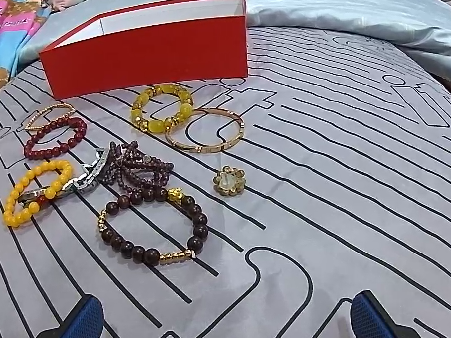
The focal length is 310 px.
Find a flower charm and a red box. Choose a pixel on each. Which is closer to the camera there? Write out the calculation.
Flower charm: pixel (229, 181), depth ≈ 18.3 cm
Red box: pixel (194, 38), depth ≈ 26.0 cm
Compare the depths: 18.3 < 26.0
Closer: flower charm
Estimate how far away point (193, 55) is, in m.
0.275
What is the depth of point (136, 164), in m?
0.190
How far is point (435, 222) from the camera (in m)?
0.153
